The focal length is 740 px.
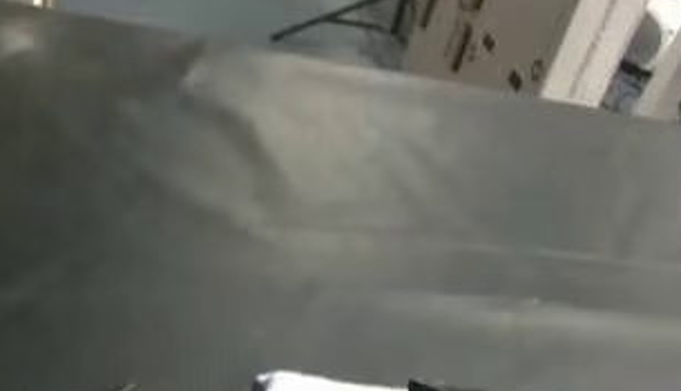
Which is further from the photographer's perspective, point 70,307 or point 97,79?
point 97,79

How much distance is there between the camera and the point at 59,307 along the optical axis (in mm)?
240

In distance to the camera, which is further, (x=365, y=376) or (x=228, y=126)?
(x=228, y=126)

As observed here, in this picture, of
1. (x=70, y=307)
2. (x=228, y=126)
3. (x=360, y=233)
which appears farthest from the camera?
(x=228, y=126)

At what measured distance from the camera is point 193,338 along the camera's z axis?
0.804ft

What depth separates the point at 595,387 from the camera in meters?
0.28

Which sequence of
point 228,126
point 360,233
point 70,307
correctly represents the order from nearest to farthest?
point 70,307
point 360,233
point 228,126

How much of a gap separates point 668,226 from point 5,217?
1.015 feet

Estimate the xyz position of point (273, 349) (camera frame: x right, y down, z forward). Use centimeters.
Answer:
(-2.4, 5.3, 25.0)

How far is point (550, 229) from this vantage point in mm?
353

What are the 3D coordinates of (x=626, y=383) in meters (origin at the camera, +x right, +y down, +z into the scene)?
(0.105, 0.070, 0.284)

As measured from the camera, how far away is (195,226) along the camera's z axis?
29.0 centimetres

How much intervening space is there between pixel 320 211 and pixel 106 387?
5.09 inches

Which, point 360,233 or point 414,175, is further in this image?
point 414,175

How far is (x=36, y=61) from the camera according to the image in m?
0.36

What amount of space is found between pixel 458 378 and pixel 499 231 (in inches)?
3.78

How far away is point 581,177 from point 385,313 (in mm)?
169

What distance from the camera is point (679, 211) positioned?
39.6cm

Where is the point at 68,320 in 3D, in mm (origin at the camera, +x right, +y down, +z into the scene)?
(-92, 42, 236)

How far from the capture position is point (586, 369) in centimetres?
28.4

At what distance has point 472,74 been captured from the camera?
1532 millimetres

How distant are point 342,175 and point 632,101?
246.3 cm

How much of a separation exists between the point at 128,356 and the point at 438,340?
11.4 centimetres
